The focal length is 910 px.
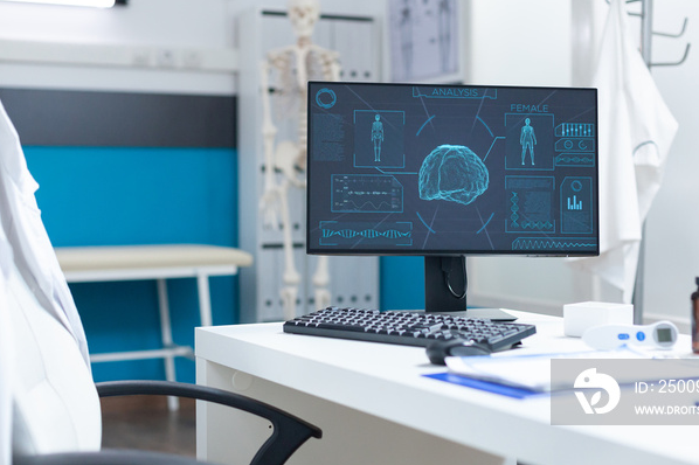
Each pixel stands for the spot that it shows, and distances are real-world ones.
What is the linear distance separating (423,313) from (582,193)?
38cm

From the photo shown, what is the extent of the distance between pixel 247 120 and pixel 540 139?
9.09 ft

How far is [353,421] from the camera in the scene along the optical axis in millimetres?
1732

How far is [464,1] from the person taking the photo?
3862 mm

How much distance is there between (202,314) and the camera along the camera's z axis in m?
3.81

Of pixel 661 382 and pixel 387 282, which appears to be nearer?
pixel 661 382

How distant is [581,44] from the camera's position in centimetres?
319

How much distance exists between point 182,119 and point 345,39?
88cm

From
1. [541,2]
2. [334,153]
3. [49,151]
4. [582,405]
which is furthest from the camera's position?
[49,151]

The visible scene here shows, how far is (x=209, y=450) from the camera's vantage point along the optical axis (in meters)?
1.60

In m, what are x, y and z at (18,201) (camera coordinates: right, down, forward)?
(-0.43, -0.04, 1.18)

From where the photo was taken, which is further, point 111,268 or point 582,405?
point 111,268

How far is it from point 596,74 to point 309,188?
4.58 ft

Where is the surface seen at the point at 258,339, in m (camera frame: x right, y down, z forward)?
(-0.15, 0.17, 1.47)

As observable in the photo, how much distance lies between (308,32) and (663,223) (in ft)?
5.69

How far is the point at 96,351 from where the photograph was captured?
167 inches

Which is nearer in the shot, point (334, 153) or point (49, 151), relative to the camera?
point (334, 153)

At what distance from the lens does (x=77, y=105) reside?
4.18 m

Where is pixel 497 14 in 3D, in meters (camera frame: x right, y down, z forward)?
(0.61, -0.91, 3.76)

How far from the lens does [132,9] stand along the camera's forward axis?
4.29 meters

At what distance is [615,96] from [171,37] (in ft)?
7.86

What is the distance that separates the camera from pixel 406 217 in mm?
1686

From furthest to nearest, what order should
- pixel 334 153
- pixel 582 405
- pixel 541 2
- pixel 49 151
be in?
pixel 49 151, pixel 541 2, pixel 334 153, pixel 582 405
